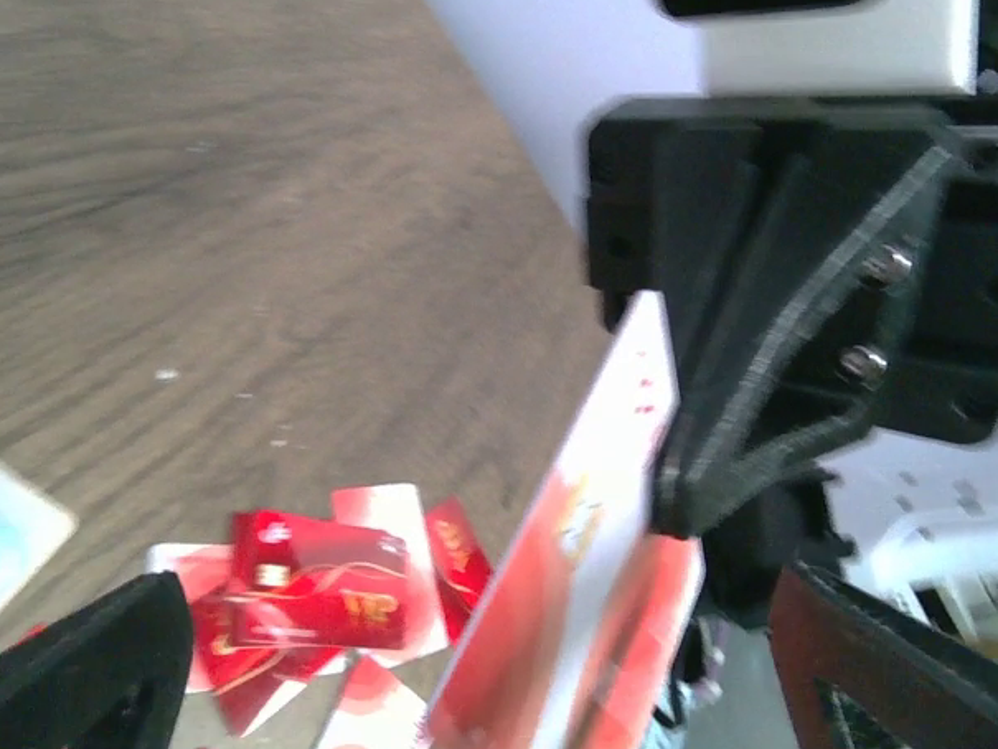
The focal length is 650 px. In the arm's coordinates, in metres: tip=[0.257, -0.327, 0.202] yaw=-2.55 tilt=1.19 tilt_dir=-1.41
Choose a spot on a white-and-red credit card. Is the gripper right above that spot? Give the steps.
White-and-red credit card: pixel (578, 584)
Going straight down, the gripper lands at: (480, 609)
Offset right in the picture: about -0.006 m, after correcting for the viewing angle (in raw pixels, the point is right of the landing spot)
Offset up in the picture: about -0.002 m
Picture right, in the arm's axes = (cos(yaw), sin(yaw)) = (cos(-2.55), sin(-2.55)) = (-0.830, -0.558)
Picture up, in the arm's axes = (-sin(yaw), cos(yaw)) = (0.558, -0.830)
Move = offset right * picture right + offset up * picture up = -0.006 * (-0.830, -0.558) + (-0.002) * (0.558, -0.830) = (0.004, 0.005) m
New position = tip + move = (0.257, -0.327) + (0.004, 0.005) = (0.261, -0.322) m
Distance to move = sqrt(0.004^2 + 0.005^2) = 0.006 m
Lined up (within 0.02 m)? 0.006 < 0.02, so yes
